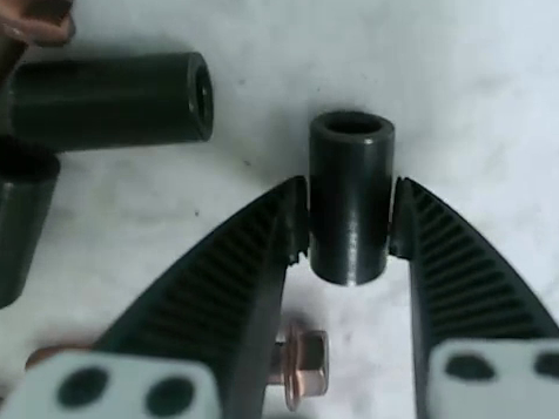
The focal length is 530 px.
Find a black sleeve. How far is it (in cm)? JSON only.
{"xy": [352, 149], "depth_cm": 11.6}
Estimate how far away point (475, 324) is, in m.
0.088
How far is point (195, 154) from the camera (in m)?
0.134
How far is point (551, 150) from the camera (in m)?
0.138
